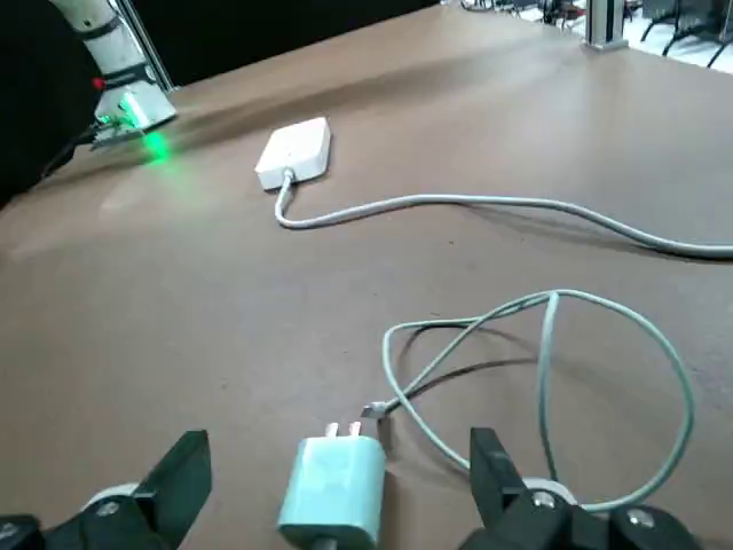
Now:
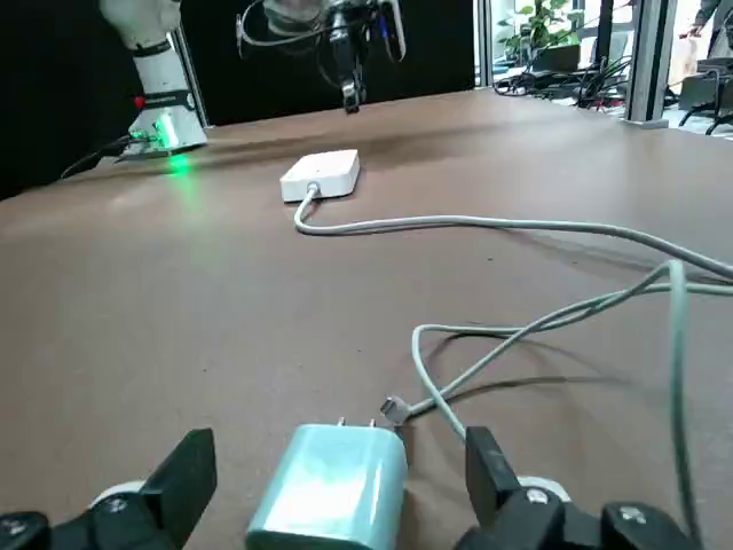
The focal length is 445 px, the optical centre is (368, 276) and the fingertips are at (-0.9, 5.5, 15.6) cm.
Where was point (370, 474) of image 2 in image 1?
[359, 475]
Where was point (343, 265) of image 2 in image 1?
[324, 262]
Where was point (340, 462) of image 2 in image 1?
[337, 467]
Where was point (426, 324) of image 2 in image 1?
[395, 326]
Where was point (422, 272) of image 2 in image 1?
[393, 263]
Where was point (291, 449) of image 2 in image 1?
[298, 459]
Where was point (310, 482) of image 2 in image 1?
[316, 485]
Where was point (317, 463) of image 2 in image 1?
[319, 470]
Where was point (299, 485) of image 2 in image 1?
[308, 488]
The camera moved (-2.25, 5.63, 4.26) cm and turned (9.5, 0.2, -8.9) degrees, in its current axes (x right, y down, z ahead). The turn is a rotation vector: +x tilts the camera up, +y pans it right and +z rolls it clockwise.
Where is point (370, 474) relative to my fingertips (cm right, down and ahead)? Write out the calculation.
In image 1: (359, 475)
Lens distortion: small
Corrected for the turn = (359, 475) rotated by (-9.5, -0.2, 8.9) degrees = (317, 567)
Parallax in y = 567 - 474 = 93 px
Pixels from centre = 567 - 276 = 291 px
Depth = (focal length * move down - pixels from centre * move ahead) / parallax = (445 * 5.63 - 291 * 4.26) / 93 = (2505.35 - 1239.66) / 93 = 1265.69 / 93 = 13.6 cm
Right of the camera = (x - centre x) * depth / focal length = (370 - 368) * 13.6 / 445 = 0.1 cm
Down from the camera = (y - centre y) * depth / focal length = (474 - 276) * 13.6 / 445 = 6.1 cm
Offset = (right, down, depth) - fingertips = (0.1, 6.1, 13.6) - (-0.9, 5.5, 15.6) = (1.0, 0.6, -2.0) cm
Between the fingers? yes
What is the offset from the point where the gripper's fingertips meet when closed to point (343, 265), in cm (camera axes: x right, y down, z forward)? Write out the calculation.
In image 1: (324, 262)
Lens distortion: small
Corrected for the turn = (324, 262) rotated by (-9.5, -0.2, 8.9) degrees = (319, 329)
Parallax in y = 329 - 265 = 64 px
Pixels from centre = 329 - 276 = 53 px
Depth = (focal length * move down - pixels from centre * move ahead) / parallax = (445 * 5.63 - 53 * 4.26) / 64 = (2505.35 - 225.78) / 64 = 2279.57 / 64 = 35.6 cm
Right of the camera = (x - centre x) * depth / focal length = (343 - 368) * 35.6 / 445 = -2.0 cm
Down from the camera = (y - centre y) * depth / focal length = (265 - 276) * 35.6 / 445 = -0.9 cm
Offset = (right, down, depth) - fingertips = (-2.0, -0.9, 35.6) - (-0.9, 5.5, 15.6) = (-1.1, -6.4, 20.0) cm
Between the fingers? no
